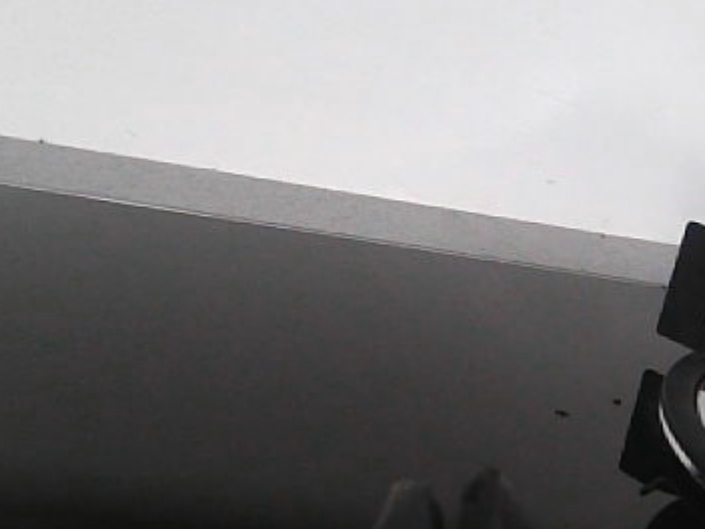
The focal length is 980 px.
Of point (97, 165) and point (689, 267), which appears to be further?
point (97, 165)

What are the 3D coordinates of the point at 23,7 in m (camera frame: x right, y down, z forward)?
(-0.169, -0.133, 0.537)

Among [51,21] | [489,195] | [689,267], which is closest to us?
[689,267]

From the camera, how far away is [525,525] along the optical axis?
10.3cm

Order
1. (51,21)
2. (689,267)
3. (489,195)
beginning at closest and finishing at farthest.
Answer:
(689,267) → (51,21) → (489,195)

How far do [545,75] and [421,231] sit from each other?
116 millimetres

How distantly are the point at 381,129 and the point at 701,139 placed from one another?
0.616 feet

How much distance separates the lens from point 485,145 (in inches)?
22.22

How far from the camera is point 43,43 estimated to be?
1.783 feet

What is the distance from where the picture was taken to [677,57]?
546 millimetres

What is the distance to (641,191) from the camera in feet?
1.887

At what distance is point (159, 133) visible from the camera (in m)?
0.561

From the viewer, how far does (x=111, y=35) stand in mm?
541

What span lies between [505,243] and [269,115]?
150 millimetres

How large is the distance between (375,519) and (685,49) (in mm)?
374

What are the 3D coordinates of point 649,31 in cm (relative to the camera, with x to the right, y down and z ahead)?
(16.6, -13.1, 54.1)

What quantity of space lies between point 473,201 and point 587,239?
7.0 cm

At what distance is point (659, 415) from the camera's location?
0.360 m

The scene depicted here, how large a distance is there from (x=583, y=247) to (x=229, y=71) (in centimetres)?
21.8

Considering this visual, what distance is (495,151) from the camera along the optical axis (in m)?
0.566

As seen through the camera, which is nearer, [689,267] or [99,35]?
[689,267]

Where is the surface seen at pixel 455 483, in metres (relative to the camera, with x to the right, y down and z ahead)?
(0.032, 0.068, 0.302)
